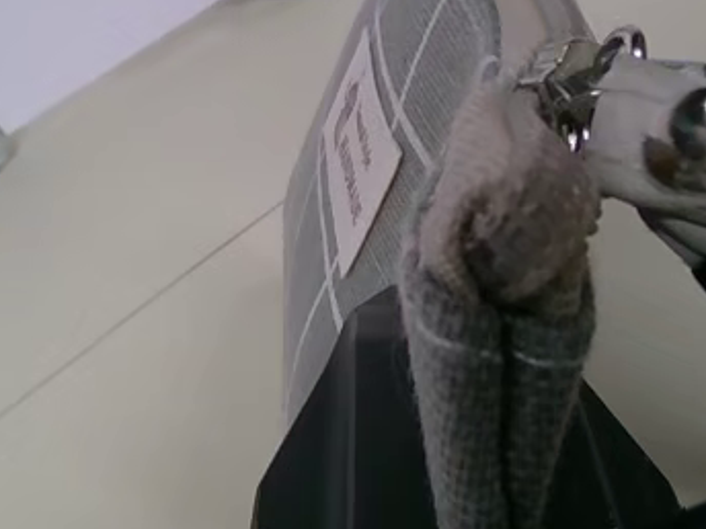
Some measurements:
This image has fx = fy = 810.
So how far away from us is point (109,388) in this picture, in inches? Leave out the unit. 11.0
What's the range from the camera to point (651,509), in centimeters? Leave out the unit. 6.5
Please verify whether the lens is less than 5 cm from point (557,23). no
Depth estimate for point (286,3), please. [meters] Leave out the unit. 0.585
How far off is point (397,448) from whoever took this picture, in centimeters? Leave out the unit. 6.6
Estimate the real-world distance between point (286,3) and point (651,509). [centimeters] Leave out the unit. 56.6
